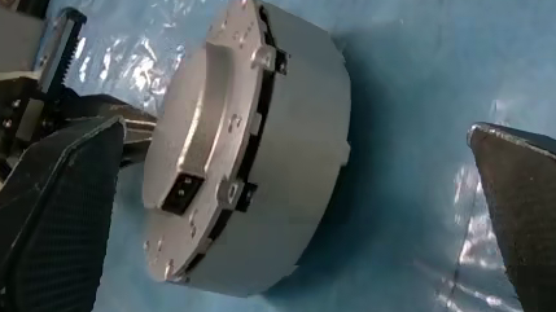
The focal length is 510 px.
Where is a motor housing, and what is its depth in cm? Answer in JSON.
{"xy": [280, 150], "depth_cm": 12.7}
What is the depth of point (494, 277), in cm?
10.6
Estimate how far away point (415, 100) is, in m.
0.141
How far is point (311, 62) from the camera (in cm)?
13.8
